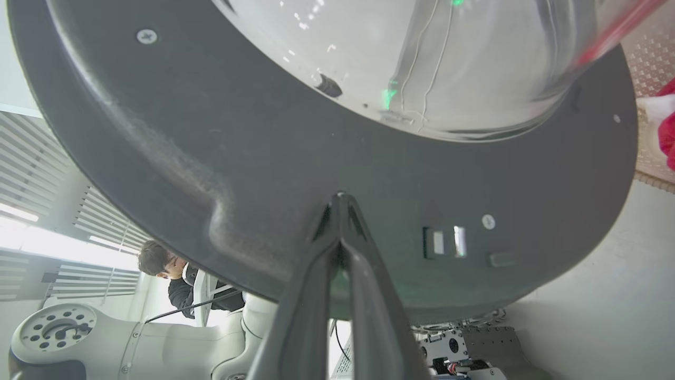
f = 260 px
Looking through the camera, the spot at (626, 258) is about 416 millimeters away.
